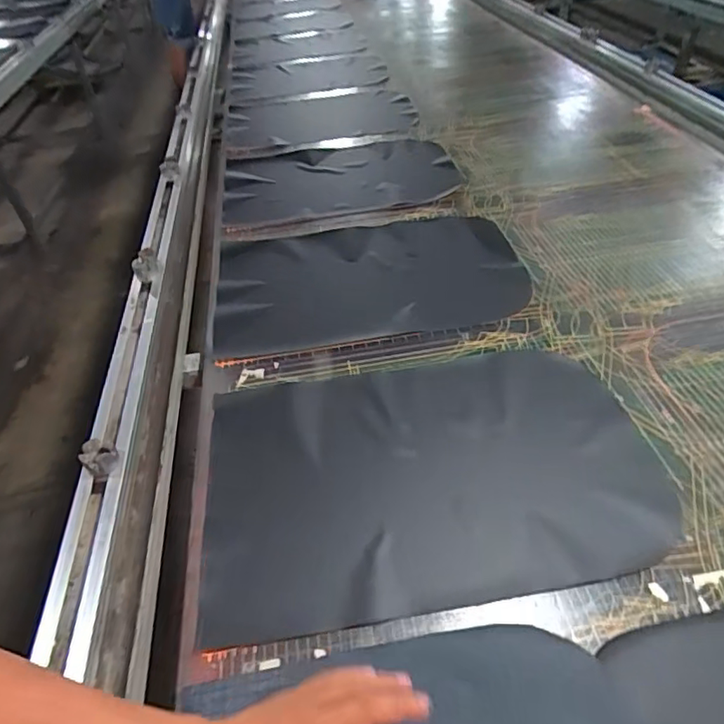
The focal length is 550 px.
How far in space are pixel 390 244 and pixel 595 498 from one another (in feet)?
1.898

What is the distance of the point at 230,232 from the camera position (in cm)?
110.0

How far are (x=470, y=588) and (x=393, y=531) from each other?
9.5 centimetres

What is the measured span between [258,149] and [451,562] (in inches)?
45.24

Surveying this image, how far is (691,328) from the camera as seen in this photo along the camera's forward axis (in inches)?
31.54

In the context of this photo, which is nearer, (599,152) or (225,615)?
(225,615)

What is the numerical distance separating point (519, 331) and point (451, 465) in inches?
10.63

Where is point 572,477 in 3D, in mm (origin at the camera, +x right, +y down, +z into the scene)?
(242, 132, 635)

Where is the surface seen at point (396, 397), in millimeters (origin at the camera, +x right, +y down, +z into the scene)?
(45, 46, 727)

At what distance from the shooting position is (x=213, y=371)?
80.1cm

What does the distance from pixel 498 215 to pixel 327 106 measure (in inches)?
35.16

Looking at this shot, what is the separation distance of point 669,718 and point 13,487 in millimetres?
1846

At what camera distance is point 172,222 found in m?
1.157

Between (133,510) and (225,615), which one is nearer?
(225,615)

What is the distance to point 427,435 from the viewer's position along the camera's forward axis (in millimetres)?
685

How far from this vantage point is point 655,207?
108.9cm

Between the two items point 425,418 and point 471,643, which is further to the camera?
point 425,418

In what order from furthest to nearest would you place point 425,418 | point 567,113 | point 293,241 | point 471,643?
point 567,113 > point 293,241 > point 425,418 > point 471,643

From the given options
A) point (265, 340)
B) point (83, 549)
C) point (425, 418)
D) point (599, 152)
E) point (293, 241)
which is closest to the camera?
point (83, 549)

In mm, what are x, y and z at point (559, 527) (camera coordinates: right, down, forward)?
(210, 175, 590)

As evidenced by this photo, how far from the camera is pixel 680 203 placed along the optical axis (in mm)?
1078

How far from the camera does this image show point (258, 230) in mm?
1060

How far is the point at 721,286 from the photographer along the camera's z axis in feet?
2.878
